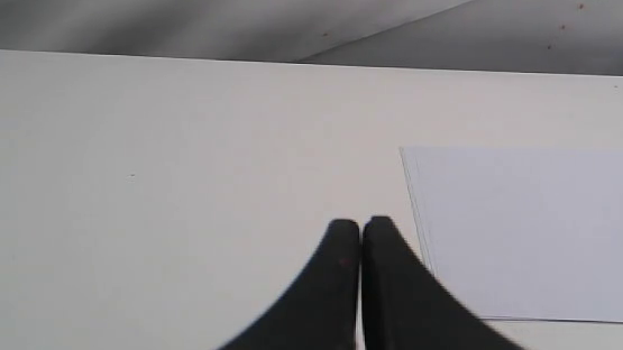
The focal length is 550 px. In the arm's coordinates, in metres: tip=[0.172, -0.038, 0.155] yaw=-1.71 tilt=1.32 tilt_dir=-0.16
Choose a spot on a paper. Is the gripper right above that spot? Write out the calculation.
Paper: at (537, 235)
Spot straight below the gripper: below the picture
Offset right in the picture ≈ 0.158 m
Offset up in the picture ≈ 0.236 m
Picture right, in the arm's axes = (cos(yaw), sin(yaw)) = (cos(-1.71), sin(-1.71)) = (-0.139, -0.990)
Picture up, in the arm's axes = (-sin(yaw), cos(yaw)) = (0.990, -0.139)
Move = offset right · picture right + offset up · picture up = 0.158 · (-0.139, -0.990) + 0.236 · (0.990, -0.139) = (0.212, -0.189) m
Target = tip + move = (0.172, -0.038) + (0.212, -0.189) = (0.384, -0.227) m
Distance to move = √(0.212² + (-0.189)²) = 0.284 m
Lined up (within 0.02 m)? 0.284 ≥ 0.02, so no
